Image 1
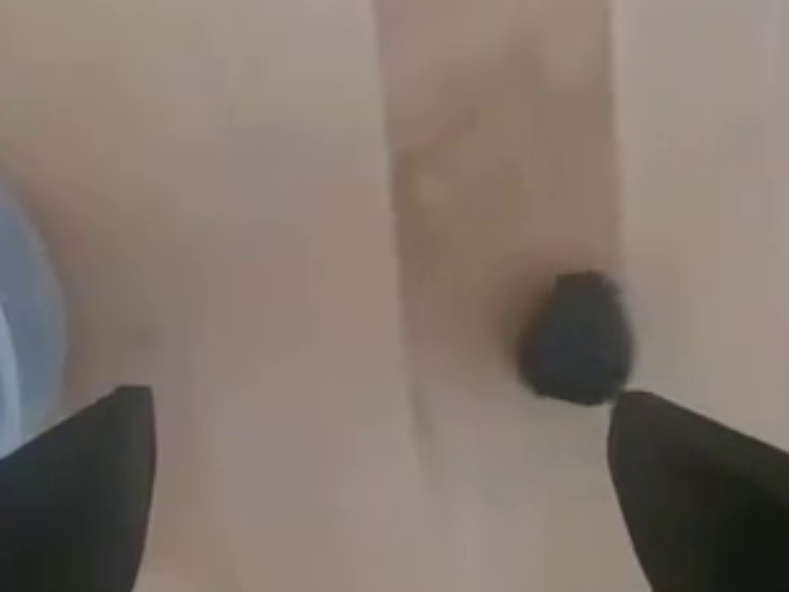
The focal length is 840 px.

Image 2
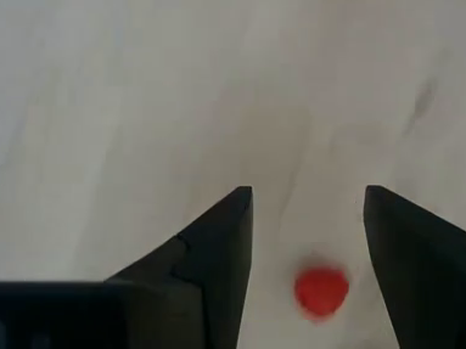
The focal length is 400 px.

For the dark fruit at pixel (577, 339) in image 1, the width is 23 mm.
